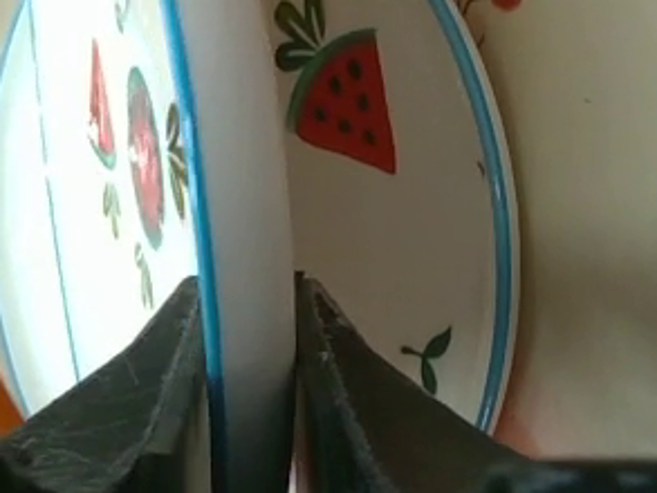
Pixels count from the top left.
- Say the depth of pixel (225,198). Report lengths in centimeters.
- I'd say 10.0 cm.
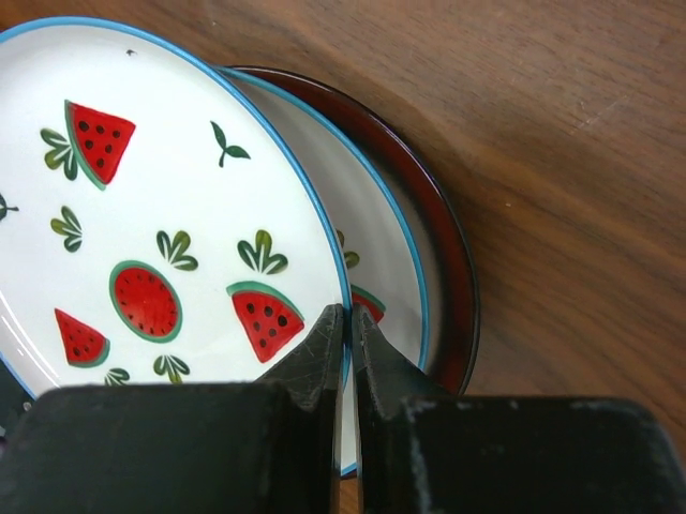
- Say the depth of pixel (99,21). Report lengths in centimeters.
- I'd say 13.7 cm.
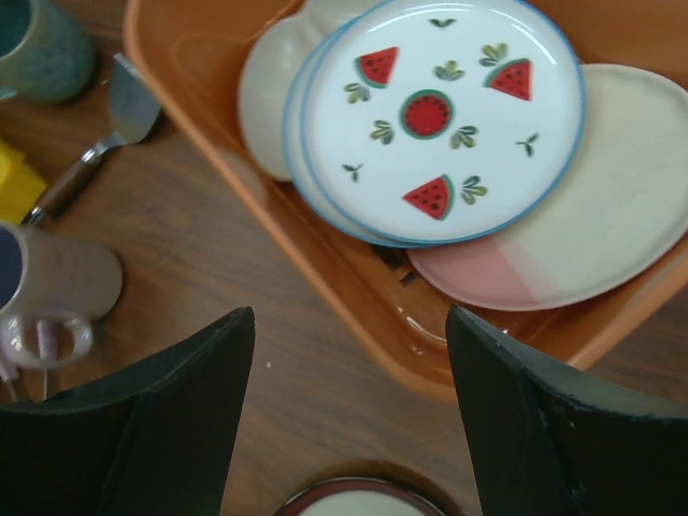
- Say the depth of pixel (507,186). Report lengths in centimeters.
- I'd say 29.5 cm.
